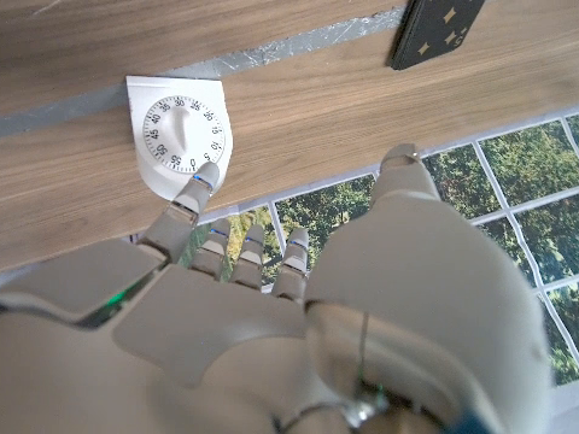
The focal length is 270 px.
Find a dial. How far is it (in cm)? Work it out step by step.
Position in the image: (180, 130)
Opposite edges: (149, 150), (218, 116)
Size in the image = sqrt((218 - 149)**2 + (150 - 116)**2) = 77 px
Actual size ~ 6.4 cm
Distance from the camera = focal length * actual size / size in the image = 270 * 6.4 / 77 = 22.4 cm
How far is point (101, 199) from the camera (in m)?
0.351
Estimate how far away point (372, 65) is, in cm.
28.2
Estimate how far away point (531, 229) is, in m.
0.475
